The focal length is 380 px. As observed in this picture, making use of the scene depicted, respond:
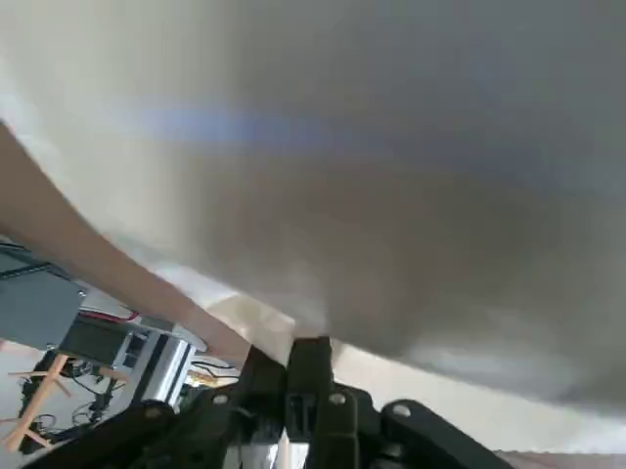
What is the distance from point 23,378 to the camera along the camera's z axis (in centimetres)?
96.3

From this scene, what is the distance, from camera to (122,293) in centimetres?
28.5

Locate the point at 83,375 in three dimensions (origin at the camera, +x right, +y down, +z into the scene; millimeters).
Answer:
(-714, 422, 1151)

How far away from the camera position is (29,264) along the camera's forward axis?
0.879ft

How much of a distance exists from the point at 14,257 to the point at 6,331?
0.051m

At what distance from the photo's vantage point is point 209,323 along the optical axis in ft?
0.986

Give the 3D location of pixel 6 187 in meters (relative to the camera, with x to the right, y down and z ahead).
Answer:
(-0.126, -0.021, 0.153)

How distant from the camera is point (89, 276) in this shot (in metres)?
0.262

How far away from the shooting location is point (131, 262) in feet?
0.663

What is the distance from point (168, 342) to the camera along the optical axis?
360 mm

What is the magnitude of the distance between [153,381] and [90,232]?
22.1cm

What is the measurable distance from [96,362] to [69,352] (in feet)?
0.142

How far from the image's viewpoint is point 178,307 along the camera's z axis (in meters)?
0.275

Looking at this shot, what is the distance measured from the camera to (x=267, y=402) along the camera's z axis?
110mm

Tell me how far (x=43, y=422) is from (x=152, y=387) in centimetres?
99.0

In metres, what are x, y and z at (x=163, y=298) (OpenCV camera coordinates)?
(-0.107, 0.042, 0.264)
